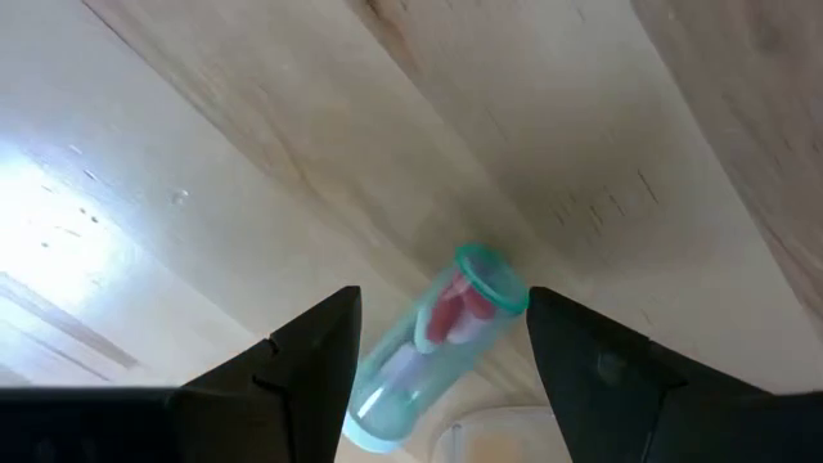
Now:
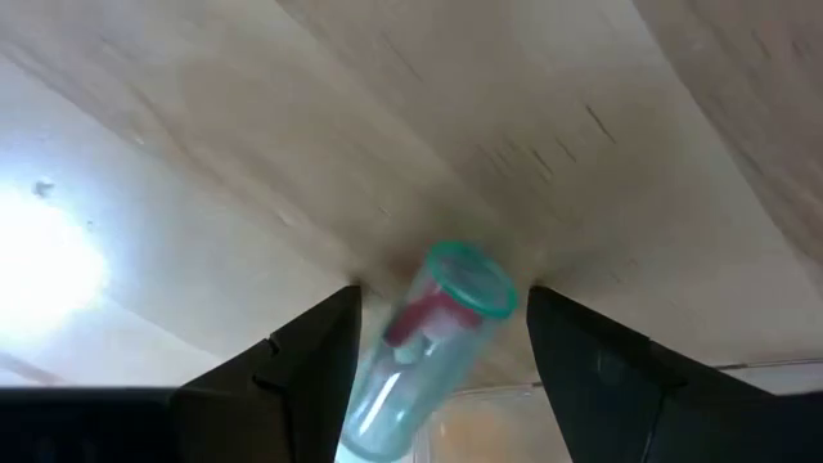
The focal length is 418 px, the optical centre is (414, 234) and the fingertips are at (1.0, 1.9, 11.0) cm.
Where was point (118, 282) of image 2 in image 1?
[206, 273]
